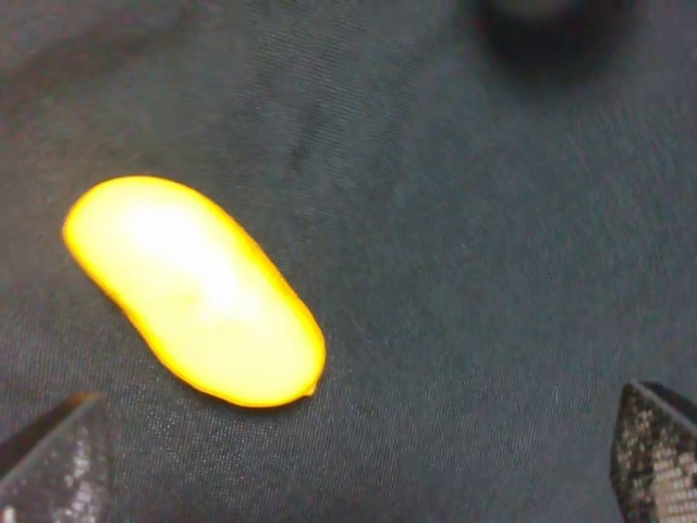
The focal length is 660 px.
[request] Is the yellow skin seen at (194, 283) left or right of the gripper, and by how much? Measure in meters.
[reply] Approximately 0.058 meters to the left.
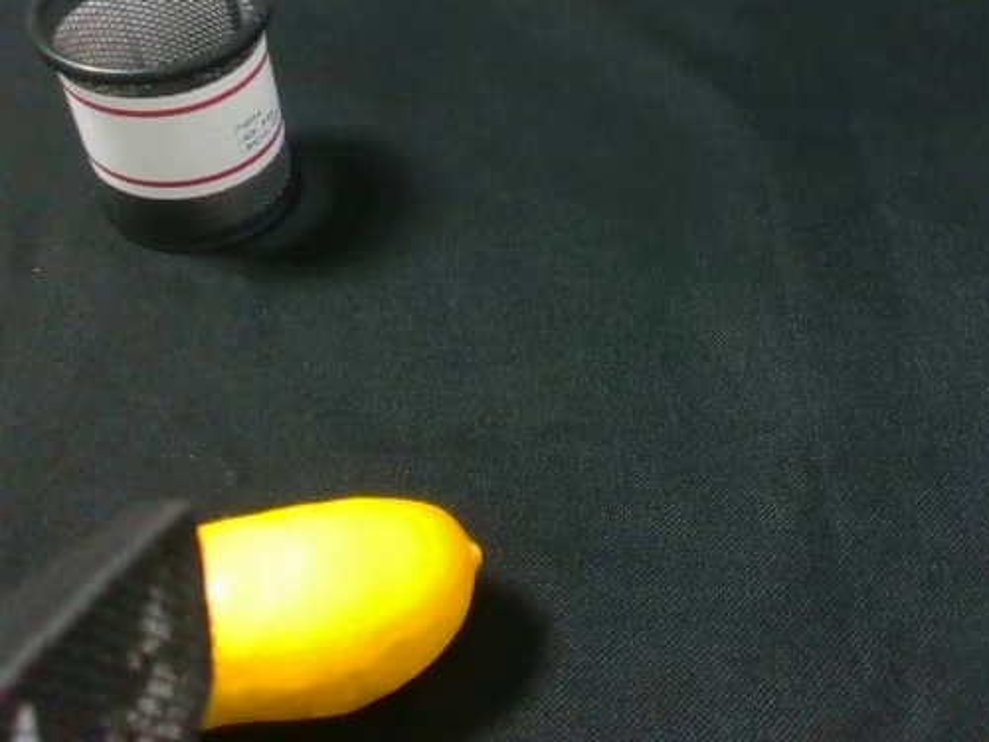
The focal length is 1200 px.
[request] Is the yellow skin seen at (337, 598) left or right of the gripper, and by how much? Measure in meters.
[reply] Approximately 0.082 meters to the left.
